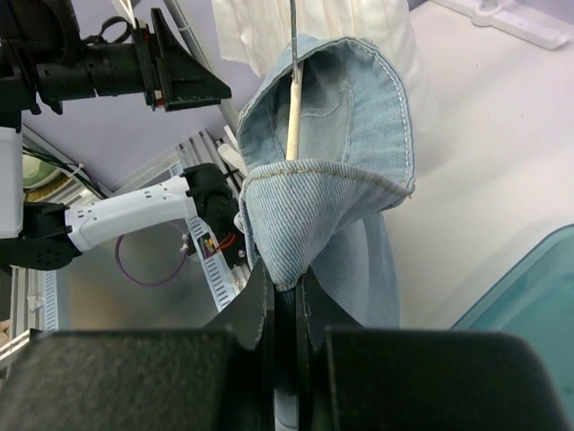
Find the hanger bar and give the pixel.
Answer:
[292,117]

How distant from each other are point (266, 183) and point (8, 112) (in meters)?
0.414

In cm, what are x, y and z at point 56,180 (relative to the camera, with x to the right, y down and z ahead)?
(-64.5, -10.6, 95.6)

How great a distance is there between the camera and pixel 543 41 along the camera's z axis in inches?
26.79

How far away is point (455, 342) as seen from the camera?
34 mm

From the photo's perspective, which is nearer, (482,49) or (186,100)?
(186,100)

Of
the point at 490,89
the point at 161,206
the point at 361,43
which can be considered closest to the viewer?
the point at 361,43

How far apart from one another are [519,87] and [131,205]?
0.726 m

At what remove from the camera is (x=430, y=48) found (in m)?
0.776

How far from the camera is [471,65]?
0.714 metres

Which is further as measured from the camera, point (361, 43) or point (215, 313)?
point (215, 313)

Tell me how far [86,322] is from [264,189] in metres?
0.756

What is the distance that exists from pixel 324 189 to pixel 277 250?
0.080ft

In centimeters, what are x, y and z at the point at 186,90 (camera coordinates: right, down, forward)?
(-12.6, -15.5, 42.0)

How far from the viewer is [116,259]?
77.1 centimetres

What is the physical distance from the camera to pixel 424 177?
0.622m

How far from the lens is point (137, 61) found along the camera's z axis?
1.320 feet

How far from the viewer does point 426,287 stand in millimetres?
529
